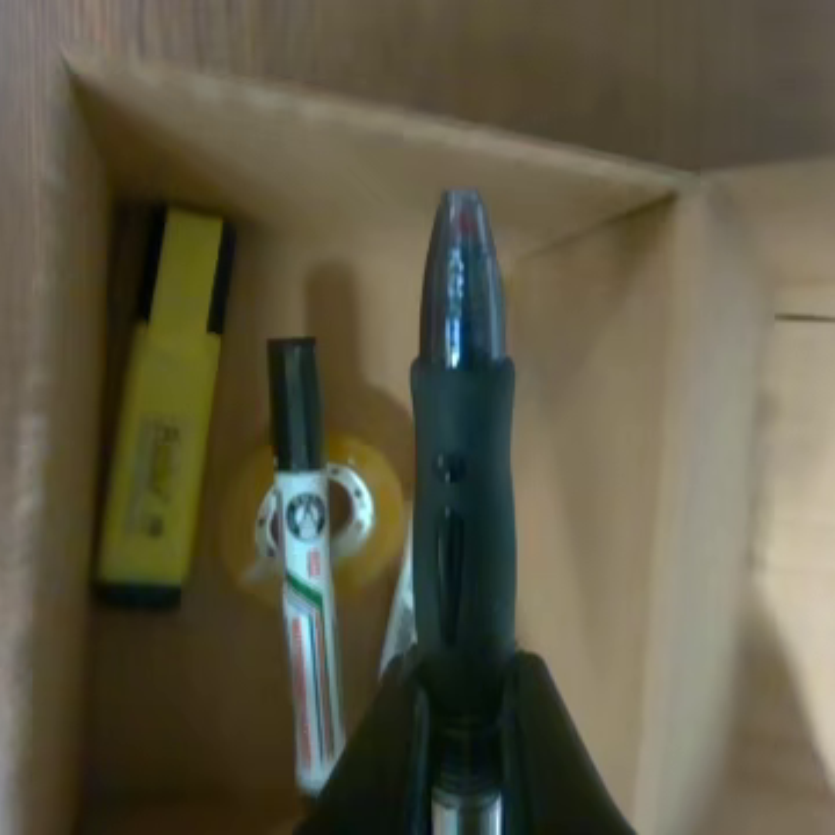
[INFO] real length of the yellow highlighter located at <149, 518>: 114 mm
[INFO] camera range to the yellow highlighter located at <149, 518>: 215 mm
